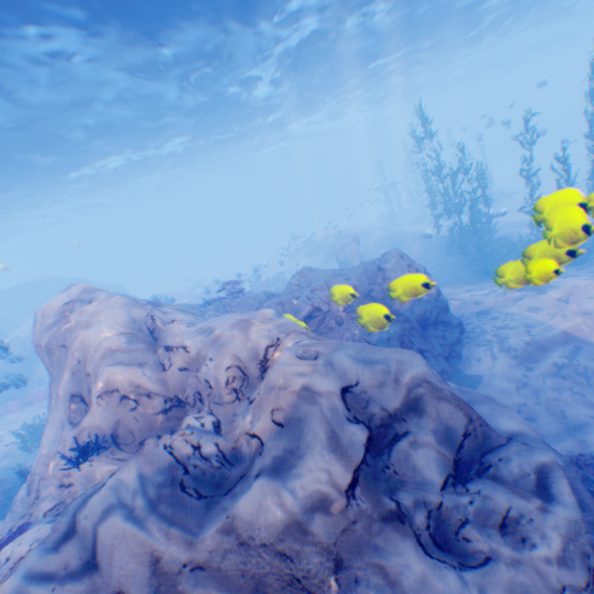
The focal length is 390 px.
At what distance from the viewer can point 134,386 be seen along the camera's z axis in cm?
662

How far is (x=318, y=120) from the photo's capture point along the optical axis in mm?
42573

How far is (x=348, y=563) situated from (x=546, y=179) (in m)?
45.8

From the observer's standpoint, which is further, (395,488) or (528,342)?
(528,342)

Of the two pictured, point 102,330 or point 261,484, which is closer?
point 261,484

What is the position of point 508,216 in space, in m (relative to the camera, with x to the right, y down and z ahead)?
(15.22, -5.62, 28.31)

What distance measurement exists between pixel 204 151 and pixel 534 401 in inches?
1439

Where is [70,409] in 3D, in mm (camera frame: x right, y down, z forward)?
(-4536, 2289, 7580)

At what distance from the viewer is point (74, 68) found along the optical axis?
14790 millimetres

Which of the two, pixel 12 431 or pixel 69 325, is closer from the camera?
pixel 69 325

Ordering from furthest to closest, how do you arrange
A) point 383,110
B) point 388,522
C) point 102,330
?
point 383,110, point 102,330, point 388,522

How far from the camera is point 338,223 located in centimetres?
6499

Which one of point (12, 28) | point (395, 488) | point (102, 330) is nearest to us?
point (395, 488)

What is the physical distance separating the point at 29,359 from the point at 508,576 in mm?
28733

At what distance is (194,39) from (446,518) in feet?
58.8

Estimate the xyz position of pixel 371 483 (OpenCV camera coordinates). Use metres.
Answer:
(0.84, 2.11, 4.18)

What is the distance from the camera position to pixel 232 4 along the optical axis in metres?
14.3

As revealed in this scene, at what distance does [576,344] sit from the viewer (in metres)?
10.0

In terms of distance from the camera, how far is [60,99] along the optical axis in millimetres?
16885

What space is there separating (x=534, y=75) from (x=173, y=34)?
265ft

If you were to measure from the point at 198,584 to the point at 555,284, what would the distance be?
12901 mm

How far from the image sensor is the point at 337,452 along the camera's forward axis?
415cm

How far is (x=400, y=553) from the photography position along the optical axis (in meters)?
3.61
